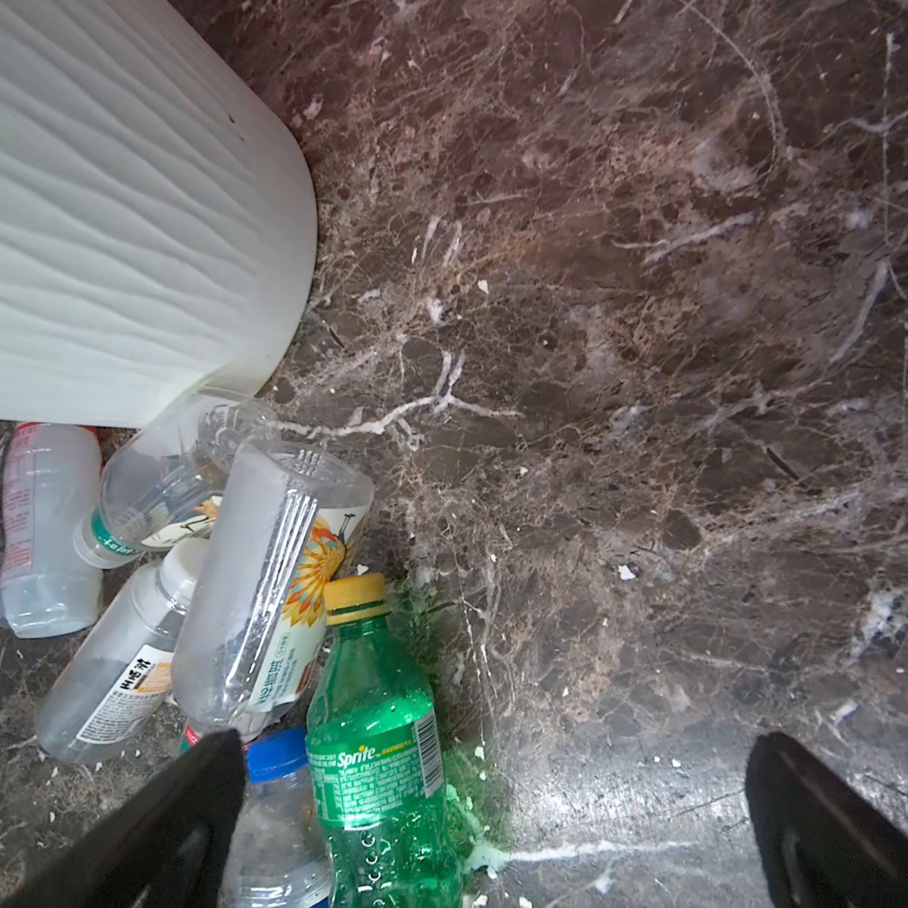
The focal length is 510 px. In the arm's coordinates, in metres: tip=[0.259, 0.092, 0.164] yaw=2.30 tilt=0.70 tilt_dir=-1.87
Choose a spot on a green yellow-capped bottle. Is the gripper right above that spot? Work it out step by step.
Green yellow-capped bottle: pixel (374, 748)
Spot straight below the gripper: (626, 623)
Gap right in the picture ≈ -0.099 m
Gap up in the picture ≈ -0.048 m
Picture right, in the arm's axes = (cos(yaw), sin(yaw)) = (cos(2.30), sin(2.30)) = (-0.666, 0.746)
Picture up, in the arm's axes = (-sin(yaw), cos(yaw)) = (-0.746, -0.666)
Move = gap right × picture right + gap up × picture up = -0.099 × (-0.666, 0.746) + (-0.048) × (-0.746, -0.666) = (0.102, -0.042) m
Target = tip + move = (0.259, 0.092) + (0.102, -0.042) = (0.361, 0.050) m
Distance to move = √(0.102² + (-0.042)²) = 0.110 m
Lined up (within 0.02 m)? 0.110 ≥ 0.02, so no
